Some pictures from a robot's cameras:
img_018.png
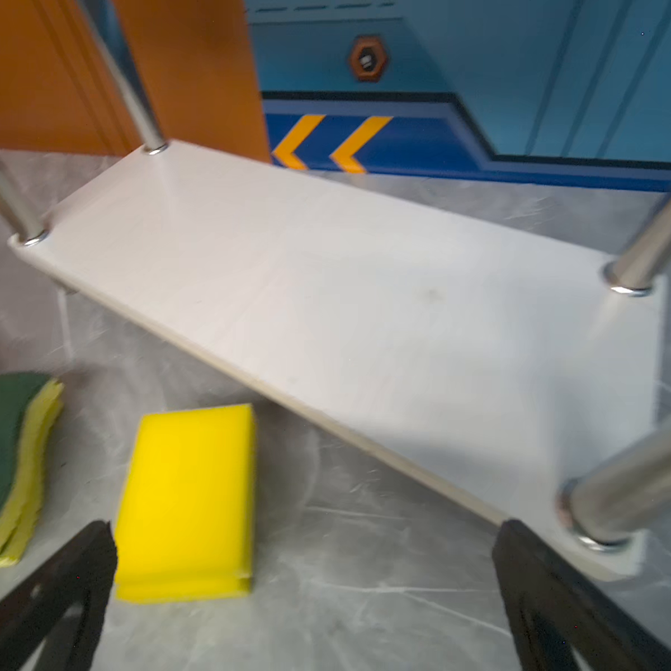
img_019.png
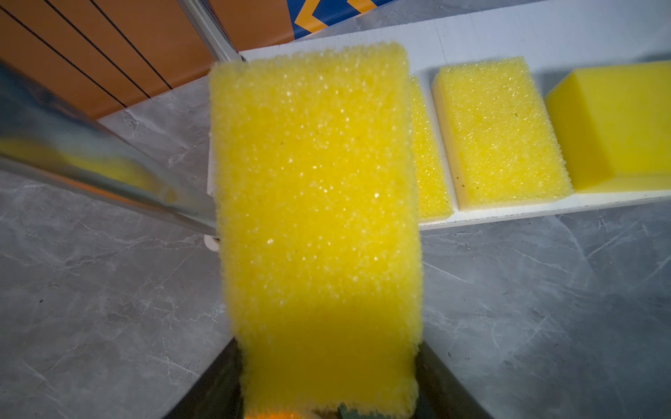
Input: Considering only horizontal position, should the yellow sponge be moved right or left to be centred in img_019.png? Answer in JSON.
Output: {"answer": "left"}
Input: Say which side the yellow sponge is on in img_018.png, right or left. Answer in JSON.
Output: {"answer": "left"}
